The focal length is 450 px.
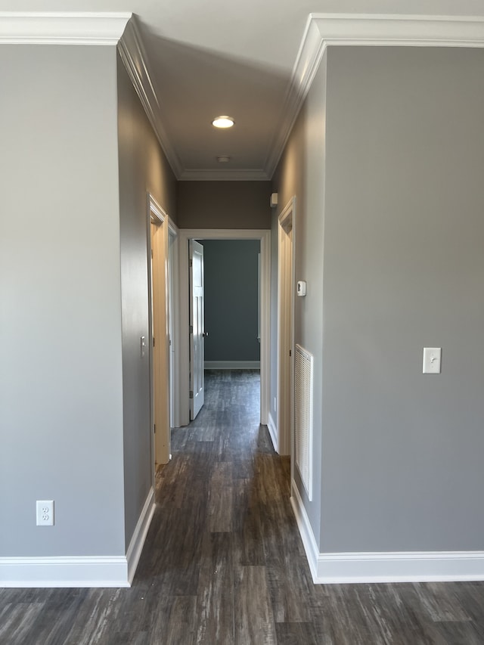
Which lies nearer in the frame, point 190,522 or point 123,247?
point 123,247

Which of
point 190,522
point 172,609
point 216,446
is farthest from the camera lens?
point 216,446

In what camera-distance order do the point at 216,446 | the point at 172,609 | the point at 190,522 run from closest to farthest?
1. the point at 172,609
2. the point at 190,522
3. the point at 216,446

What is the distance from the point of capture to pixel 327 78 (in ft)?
6.61

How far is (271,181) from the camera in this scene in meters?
4.48

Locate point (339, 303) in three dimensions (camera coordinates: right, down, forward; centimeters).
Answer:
(46, -9, 209)

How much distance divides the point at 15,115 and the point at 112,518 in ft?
6.22

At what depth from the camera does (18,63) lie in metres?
1.99

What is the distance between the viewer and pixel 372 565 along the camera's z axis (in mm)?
2166

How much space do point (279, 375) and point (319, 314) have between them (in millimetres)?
1762

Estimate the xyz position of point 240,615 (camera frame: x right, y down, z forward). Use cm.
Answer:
(0, 128, 194)

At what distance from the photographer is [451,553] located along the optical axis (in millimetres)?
2193

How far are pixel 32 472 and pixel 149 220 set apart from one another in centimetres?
153

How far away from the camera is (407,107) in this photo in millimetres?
2045

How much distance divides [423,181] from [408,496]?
4.93 ft

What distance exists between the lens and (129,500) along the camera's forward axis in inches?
87.7

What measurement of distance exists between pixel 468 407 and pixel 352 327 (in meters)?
0.70

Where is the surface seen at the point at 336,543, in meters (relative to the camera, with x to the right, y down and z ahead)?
(0.45, 1.06, 2.15)

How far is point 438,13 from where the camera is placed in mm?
1923

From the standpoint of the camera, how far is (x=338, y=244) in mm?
2070

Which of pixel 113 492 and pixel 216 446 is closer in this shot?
pixel 113 492

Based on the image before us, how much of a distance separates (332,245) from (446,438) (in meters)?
1.09
